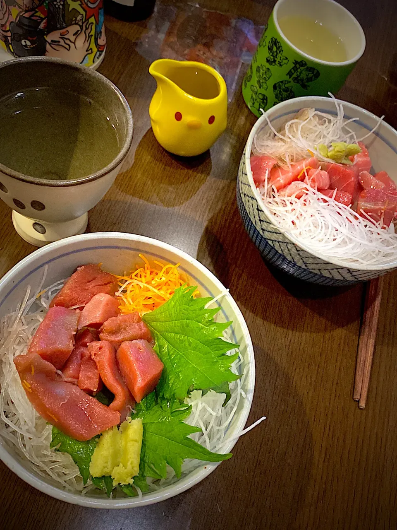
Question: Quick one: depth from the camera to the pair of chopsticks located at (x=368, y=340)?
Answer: 39.9 centimeters

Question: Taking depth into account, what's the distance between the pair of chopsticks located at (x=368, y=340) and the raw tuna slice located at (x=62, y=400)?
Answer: 20.3 centimeters

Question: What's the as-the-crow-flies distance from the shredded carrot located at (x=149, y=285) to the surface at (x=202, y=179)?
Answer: 11.2 centimeters

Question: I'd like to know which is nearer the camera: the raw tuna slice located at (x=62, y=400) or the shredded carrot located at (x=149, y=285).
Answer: the raw tuna slice

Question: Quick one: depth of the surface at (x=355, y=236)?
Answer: 39.6 centimeters

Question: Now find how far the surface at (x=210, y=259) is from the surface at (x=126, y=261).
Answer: 6.7 centimeters

